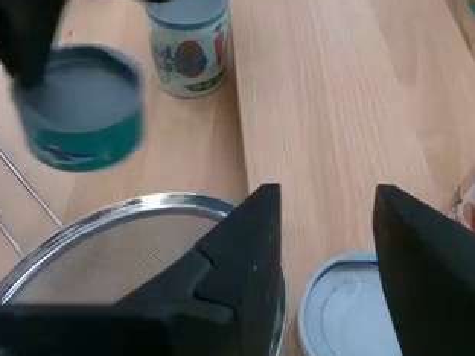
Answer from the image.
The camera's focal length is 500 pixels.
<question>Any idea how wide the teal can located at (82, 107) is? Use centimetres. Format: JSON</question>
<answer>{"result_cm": 5.9}</answer>
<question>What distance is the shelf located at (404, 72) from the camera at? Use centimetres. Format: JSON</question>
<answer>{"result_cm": 39.5}</answer>
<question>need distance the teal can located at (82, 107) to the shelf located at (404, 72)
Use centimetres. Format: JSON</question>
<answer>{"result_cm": 24.8}</answer>
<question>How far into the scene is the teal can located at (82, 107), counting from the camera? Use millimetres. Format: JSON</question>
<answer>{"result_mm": 250}</answer>
